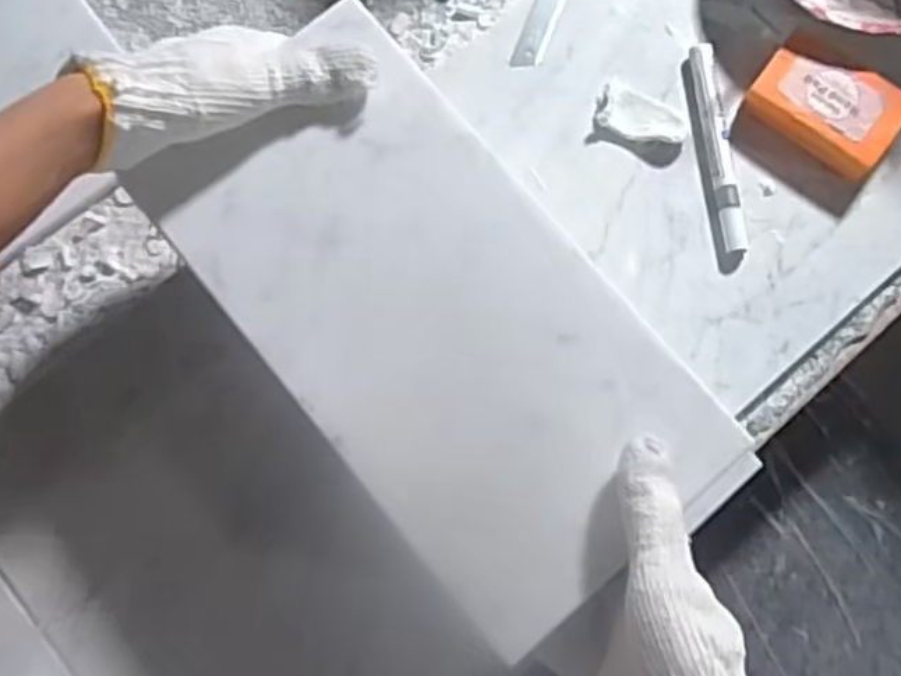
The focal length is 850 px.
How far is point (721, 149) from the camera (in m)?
0.559
